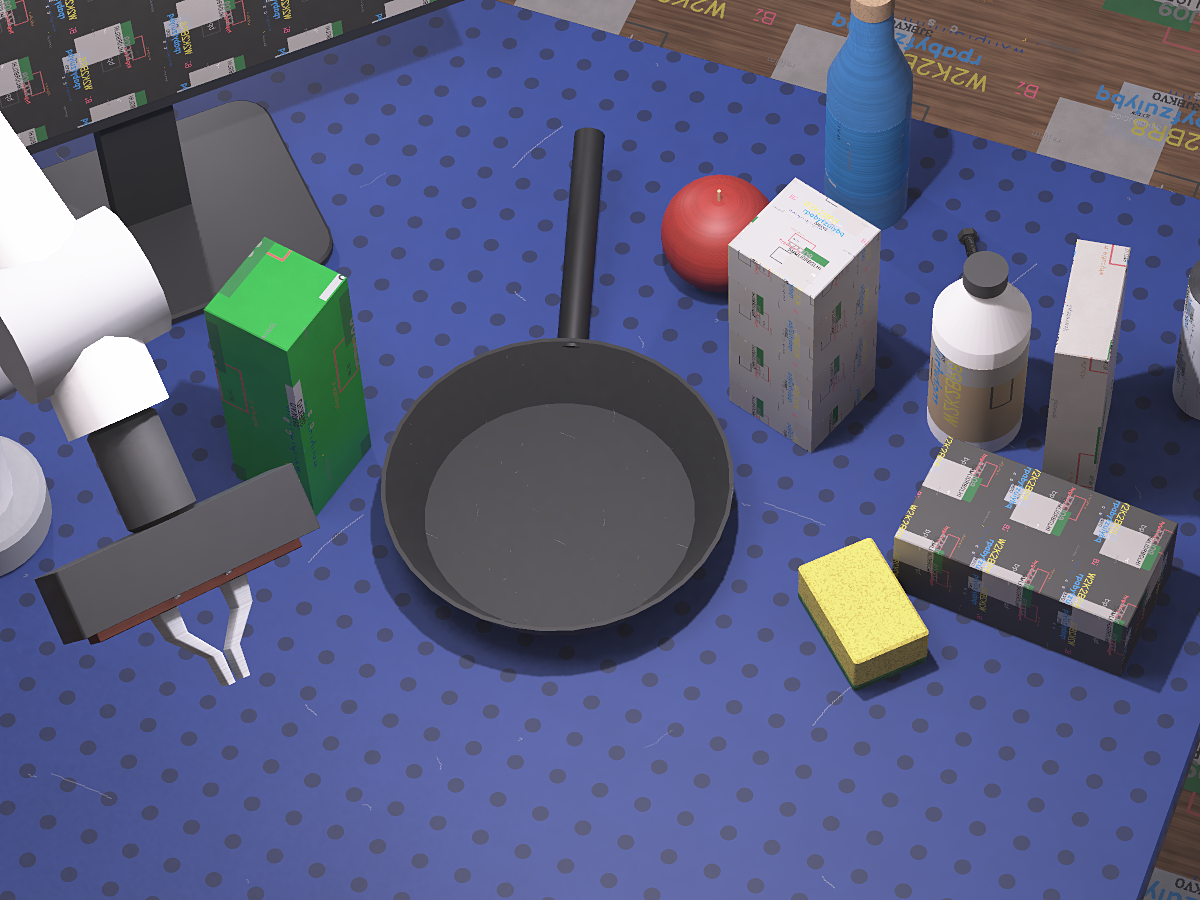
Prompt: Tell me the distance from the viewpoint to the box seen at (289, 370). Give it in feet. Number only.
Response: 8.3

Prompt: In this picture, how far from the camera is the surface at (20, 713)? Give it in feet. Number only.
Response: 8.5

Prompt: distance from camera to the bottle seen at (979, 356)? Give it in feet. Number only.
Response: 8.5

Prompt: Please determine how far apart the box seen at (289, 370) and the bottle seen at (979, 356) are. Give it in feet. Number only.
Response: 1.5

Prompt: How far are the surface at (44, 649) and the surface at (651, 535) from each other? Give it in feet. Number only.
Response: 1.4

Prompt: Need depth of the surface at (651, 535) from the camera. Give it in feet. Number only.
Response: 8.7

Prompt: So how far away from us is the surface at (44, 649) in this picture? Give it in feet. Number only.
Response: 8.6

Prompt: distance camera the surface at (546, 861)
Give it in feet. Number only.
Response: 8.3

